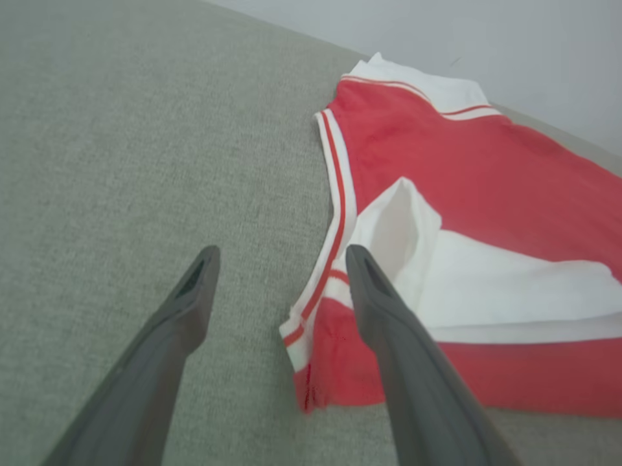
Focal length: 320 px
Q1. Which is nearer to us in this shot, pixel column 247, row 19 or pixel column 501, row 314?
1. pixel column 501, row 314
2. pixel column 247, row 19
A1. 1

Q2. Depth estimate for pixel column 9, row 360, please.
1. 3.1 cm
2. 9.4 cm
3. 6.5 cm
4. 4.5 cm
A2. 2

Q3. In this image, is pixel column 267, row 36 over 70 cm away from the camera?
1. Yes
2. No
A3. 2

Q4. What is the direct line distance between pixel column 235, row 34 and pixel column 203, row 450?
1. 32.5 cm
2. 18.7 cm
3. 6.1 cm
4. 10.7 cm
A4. 1

